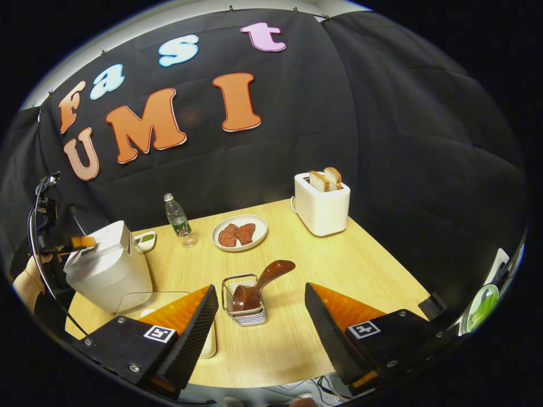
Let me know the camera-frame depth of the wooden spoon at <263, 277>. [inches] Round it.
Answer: 10 inches
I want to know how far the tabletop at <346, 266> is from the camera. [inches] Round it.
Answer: 16 inches
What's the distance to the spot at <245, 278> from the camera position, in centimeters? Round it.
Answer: 41 centimeters
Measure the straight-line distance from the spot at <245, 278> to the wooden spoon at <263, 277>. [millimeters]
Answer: 175 millimeters
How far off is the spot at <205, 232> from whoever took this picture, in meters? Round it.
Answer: 0.66 meters
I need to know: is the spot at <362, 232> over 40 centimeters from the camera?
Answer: yes
